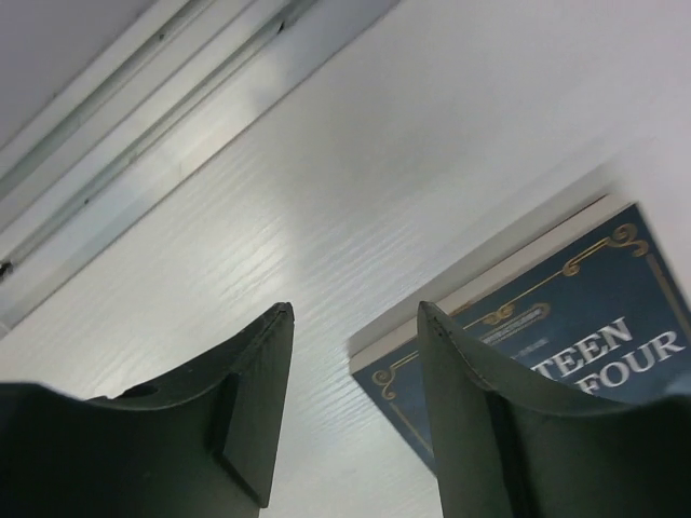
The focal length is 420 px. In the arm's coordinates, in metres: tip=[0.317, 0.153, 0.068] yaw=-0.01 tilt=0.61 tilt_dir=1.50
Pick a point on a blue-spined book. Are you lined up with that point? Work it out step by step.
Blue-spined book: pixel (596, 317)
Where the gripper would land, going straight down: (350, 270)
Error right in the image ≈ 0.108 m
Error up in the image ≈ -0.018 m
Image right, in the arm's axes = (cos(yaw), sin(yaw)) = (cos(-0.01), sin(-0.01)) = (1.000, -0.010)
Image up, in the arm's axes = (-sin(yaw), cos(yaw)) = (0.010, 1.000)
Move = error right × image right + error up × image up = 0.108 × (1.000, -0.010) + (-0.018) × (0.010, 1.000) = (0.108, -0.019) m
New position = tip + move = (0.317, 0.153) + (0.108, -0.019) = (0.425, 0.134) m
Length of the move = √(0.108² + (-0.019)²) = 0.110 m
Lined up (within 0.02 m)? 0.110 ≥ 0.02, so no
